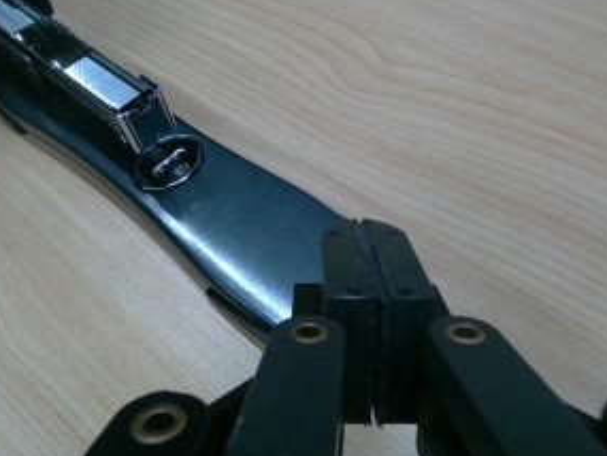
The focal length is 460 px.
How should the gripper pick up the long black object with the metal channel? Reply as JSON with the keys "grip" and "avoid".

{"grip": "across the narrow width of the black base", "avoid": "pressing on the metal channel"}

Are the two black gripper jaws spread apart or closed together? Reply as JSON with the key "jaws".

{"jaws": "closed together"}

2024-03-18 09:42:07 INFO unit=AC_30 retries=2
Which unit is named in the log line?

AC_30

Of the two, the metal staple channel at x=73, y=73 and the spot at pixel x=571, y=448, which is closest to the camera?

spot at pixel x=571, y=448

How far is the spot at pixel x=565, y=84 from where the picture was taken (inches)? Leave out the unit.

8.0

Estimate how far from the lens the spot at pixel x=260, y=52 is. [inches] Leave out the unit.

9.3

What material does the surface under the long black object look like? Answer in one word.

Wood

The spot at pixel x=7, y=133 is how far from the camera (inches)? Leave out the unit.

8.6

